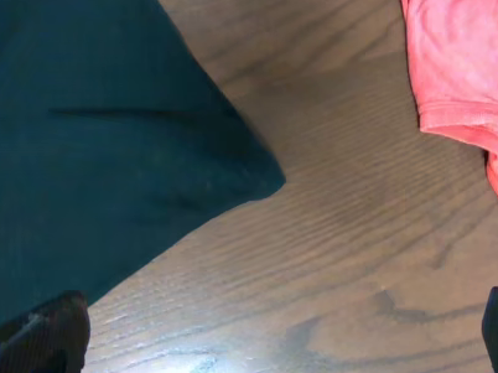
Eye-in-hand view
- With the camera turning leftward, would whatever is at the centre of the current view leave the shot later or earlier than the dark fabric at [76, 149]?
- Earlier
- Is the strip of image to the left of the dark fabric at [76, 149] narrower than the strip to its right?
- Yes
